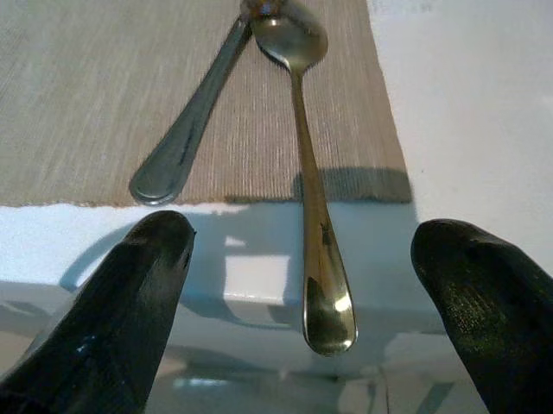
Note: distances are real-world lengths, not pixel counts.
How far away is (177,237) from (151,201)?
0.173ft

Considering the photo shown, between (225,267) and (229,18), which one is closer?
(225,267)

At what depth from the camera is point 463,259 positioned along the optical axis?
0.08 meters

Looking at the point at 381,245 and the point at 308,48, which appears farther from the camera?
the point at 308,48

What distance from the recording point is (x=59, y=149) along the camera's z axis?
0.15m

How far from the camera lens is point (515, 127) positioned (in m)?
0.16

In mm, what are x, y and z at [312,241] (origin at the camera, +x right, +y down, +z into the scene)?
(14, 14, 127)

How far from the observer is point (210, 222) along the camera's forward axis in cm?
13.5

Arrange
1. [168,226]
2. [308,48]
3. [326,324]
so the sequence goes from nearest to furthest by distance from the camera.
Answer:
[168,226], [326,324], [308,48]

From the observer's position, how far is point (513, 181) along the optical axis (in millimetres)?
144

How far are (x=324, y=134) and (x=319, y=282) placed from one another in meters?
0.07

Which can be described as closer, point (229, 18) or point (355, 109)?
point (355, 109)

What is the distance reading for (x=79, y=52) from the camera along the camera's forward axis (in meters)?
0.18

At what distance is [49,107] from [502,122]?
0.21 metres

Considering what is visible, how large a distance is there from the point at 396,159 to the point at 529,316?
0.308 ft

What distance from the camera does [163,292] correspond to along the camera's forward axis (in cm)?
7.8

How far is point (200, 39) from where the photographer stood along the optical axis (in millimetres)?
186

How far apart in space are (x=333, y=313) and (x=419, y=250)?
0.118ft

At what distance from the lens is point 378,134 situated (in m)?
0.15

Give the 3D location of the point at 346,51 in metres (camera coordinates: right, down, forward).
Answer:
(0.038, -0.079, 0.180)

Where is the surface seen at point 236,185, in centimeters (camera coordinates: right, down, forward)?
(-1.5, -0.8, 14.1)

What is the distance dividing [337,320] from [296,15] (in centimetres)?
16.1

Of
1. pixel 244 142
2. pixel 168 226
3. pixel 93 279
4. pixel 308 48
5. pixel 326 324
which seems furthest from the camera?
pixel 308 48
